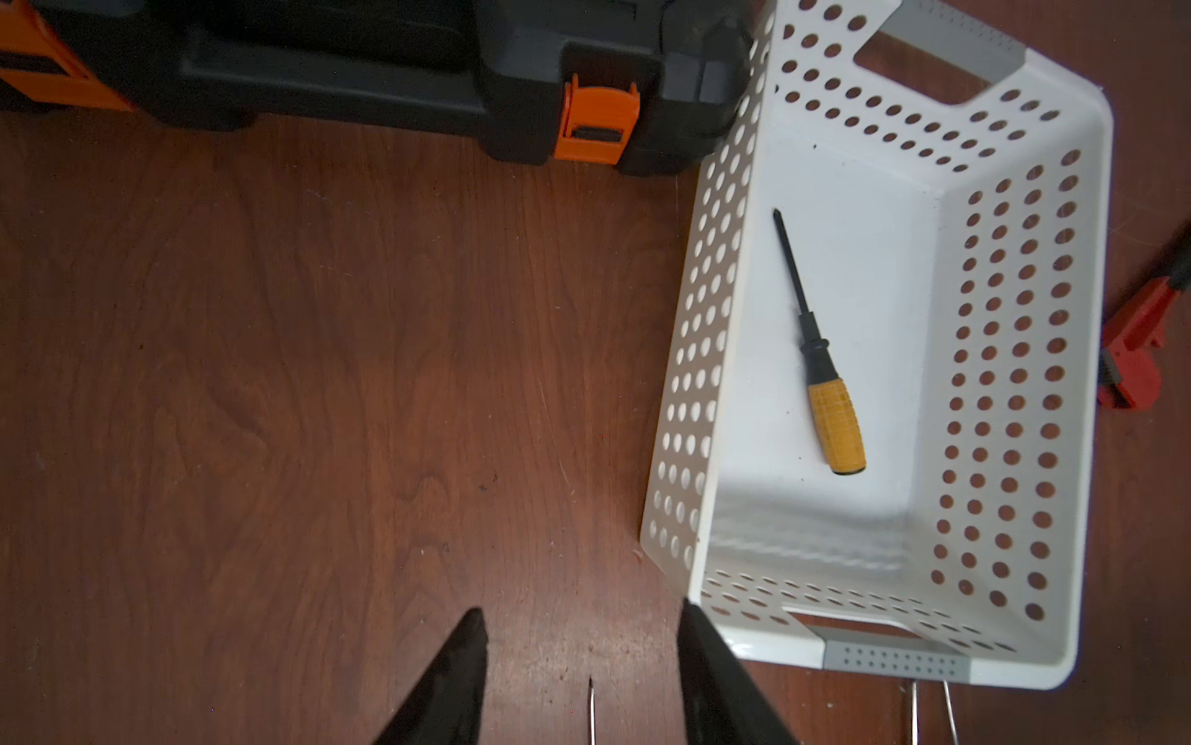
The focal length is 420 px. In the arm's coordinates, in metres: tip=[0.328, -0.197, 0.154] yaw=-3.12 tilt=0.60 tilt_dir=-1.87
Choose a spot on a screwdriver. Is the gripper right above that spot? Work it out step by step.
Screwdriver: at (837, 428)
Going straight down, the gripper lands at: (529, 506)
Offset right in the picture ≈ 0.185 m
Offset up in the picture ≈ 0.039 m
Picture right, in the arm's axes = (cos(yaw), sin(yaw)) = (cos(-3.12), sin(-3.12)) = (-1.000, -0.022)
Picture up, in the arm's axes = (-sin(yaw), cos(yaw)) = (0.022, -1.000)
Move = offset right × picture right + offset up × picture up = 0.185 × (-1.000, -0.022) + 0.039 × (0.022, -1.000) = (-0.184, -0.043) m
New position = tip + move = (0.328, -0.197) + (-0.184, -0.043) = (0.144, -0.240) m
Distance to move = √((-0.184)² + (-0.043)²) = 0.189 m
Lined up (within 0.02 m)? 0.189 ≥ 0.02, so no
